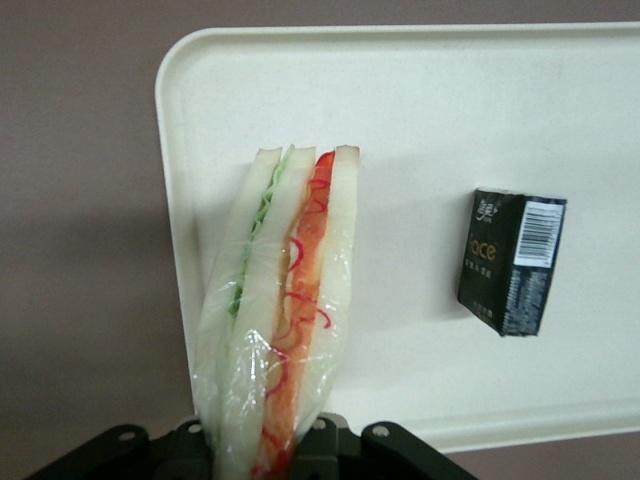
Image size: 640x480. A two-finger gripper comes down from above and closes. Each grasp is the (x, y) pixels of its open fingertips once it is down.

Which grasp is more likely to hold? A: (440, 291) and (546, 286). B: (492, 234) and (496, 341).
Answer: A

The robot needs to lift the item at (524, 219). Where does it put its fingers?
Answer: [[482, 326], [520, 184]]

